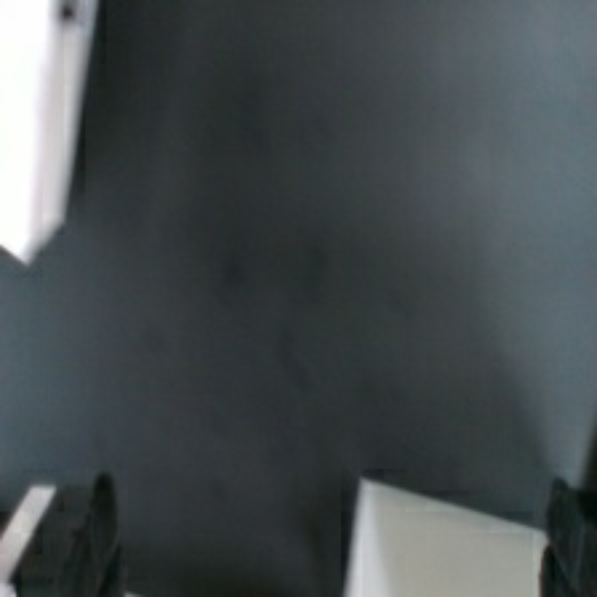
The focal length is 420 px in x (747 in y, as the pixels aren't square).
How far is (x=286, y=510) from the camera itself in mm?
222

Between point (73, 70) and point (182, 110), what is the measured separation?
0.143ft

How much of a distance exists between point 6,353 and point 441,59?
0.212m

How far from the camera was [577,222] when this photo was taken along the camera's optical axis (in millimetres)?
192

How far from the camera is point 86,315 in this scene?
197 millimetres

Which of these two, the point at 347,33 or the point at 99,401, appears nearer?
the point at 347,33

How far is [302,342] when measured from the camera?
7.96 inches

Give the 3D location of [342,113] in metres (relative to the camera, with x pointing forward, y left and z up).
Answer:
(0.180, -0.017, 0.043)

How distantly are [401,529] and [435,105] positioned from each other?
0.401 ft

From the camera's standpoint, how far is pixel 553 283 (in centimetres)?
19.8

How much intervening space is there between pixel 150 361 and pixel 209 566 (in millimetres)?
73

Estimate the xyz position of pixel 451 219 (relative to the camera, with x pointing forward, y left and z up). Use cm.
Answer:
(19.1, -6.7, 1.9)

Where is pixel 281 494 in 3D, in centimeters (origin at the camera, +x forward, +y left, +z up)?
(22.0, 1.1, -5.9)

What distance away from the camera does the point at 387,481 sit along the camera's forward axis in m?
0.219

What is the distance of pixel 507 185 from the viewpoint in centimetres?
18.8

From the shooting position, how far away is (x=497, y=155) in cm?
18.5

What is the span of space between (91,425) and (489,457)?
20.0 cm

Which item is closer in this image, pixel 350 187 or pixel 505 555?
pixel 350 187

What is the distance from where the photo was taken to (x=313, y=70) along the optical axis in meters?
0.176

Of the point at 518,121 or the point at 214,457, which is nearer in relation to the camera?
the point at 518,121

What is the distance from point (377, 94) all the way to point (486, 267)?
0.070 m
